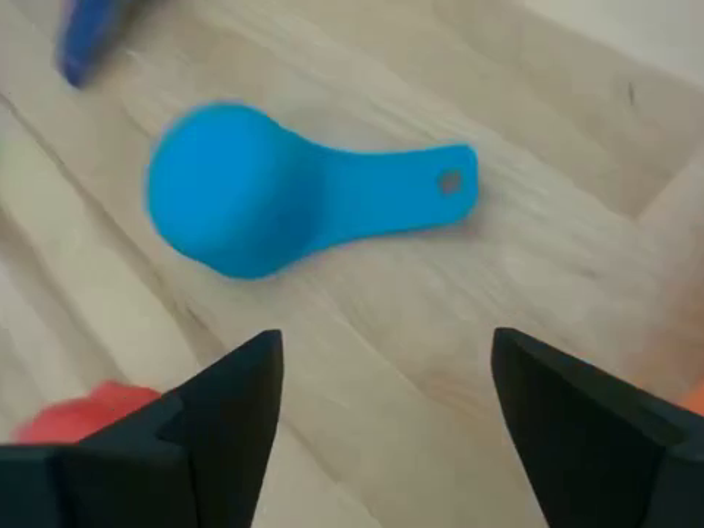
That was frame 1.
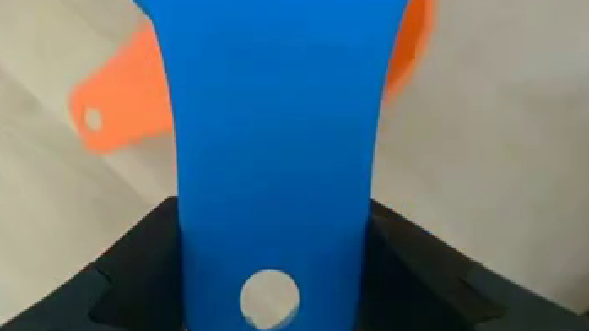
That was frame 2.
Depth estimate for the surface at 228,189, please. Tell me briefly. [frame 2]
The depth of the surface at 228,189 is 88mm.
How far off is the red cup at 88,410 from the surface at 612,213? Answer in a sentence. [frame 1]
The distance of the surface at 612,213 from the red cup at 88,410 is about 209mm.
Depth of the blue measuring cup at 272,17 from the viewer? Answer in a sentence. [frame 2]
The distance from the camera to the blue measuring cup at 272,17 comes out to 80mm.
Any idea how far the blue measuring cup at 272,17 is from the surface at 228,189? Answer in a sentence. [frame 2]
The distance from the blue measuring cup at 272,17 to the surface at 228,189 is 28mm.
